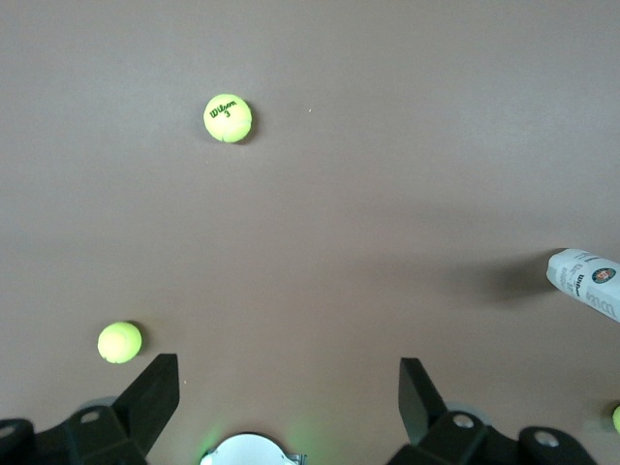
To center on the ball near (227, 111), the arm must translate left.
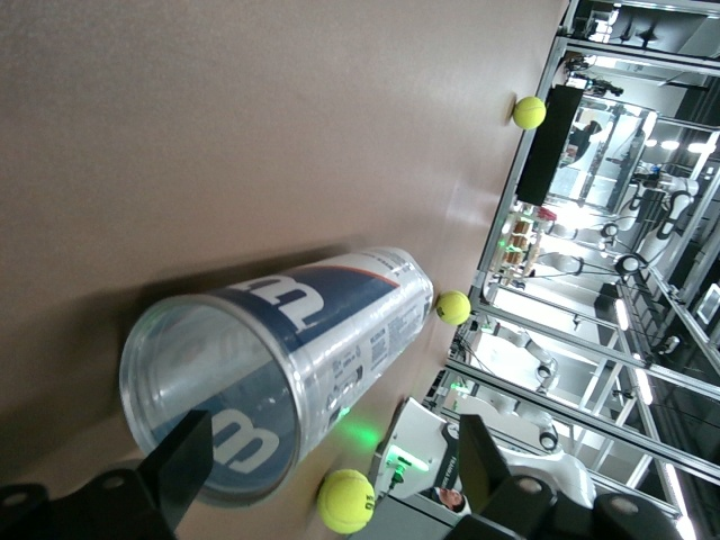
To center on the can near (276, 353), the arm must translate left.
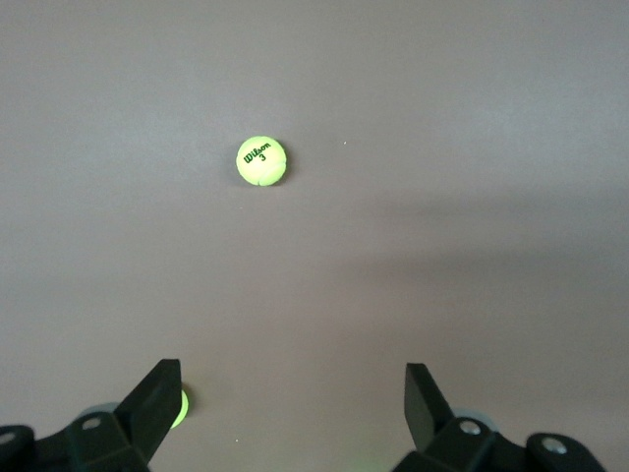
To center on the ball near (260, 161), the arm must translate left.
